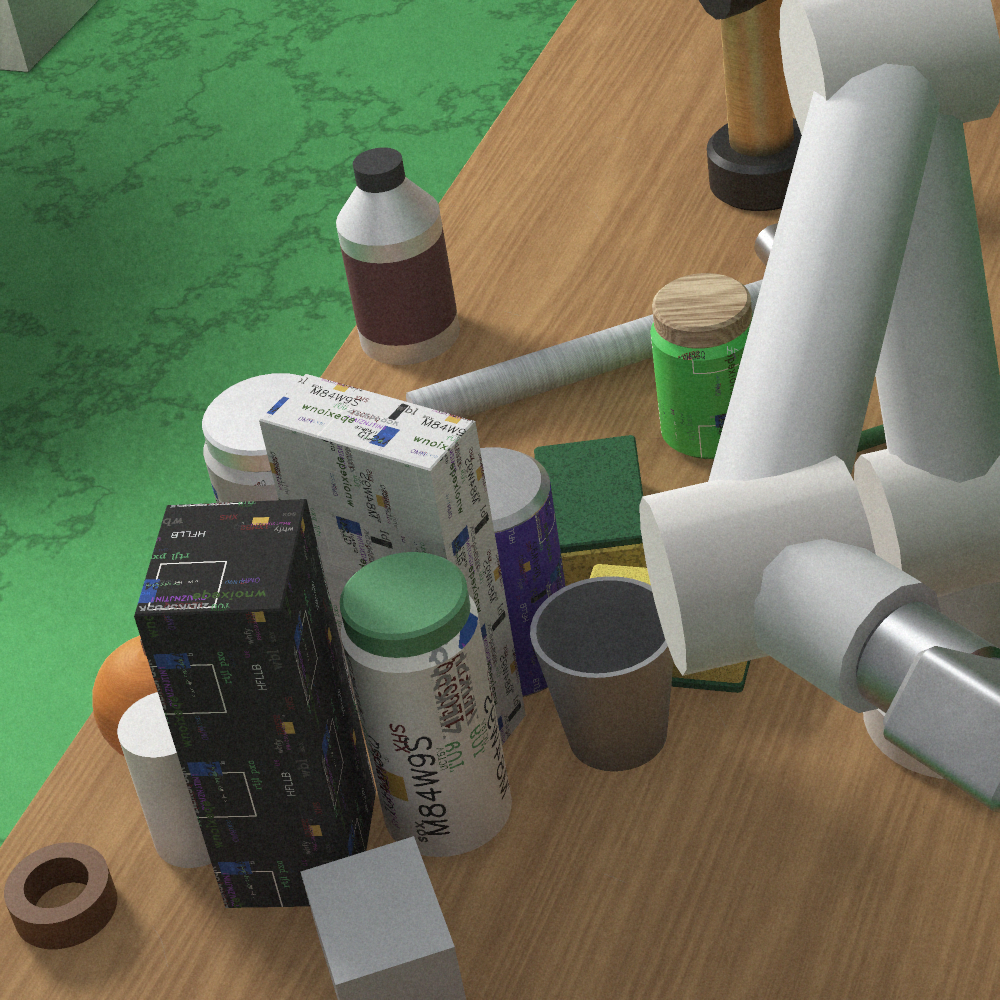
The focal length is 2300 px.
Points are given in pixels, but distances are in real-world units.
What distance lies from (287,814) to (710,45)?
2.723 ft

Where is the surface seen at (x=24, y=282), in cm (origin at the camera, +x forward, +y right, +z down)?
(281.1, -58.1, -26.6)

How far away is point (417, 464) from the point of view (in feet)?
3.425

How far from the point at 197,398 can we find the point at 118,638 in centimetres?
38.8

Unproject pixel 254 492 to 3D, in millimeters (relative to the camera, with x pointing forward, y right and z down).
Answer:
(1226, -131, -4)

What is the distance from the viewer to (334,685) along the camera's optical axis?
1076mm

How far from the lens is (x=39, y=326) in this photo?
2.733 m

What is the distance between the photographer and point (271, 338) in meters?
2.652

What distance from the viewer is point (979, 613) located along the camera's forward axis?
42.06 inches

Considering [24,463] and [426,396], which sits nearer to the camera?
[426,396]

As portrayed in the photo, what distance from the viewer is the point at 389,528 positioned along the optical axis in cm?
108.4

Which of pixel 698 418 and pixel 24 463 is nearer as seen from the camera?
pixel 698 418

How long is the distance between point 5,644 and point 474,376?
1.067m

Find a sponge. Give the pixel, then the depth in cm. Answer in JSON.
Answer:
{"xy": [595, 503], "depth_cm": 125.7}

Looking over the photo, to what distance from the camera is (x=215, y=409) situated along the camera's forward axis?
1246mm

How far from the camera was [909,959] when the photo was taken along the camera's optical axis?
104.0 cm

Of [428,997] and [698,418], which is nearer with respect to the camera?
[428,997]

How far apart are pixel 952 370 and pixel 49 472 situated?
1.645 metres
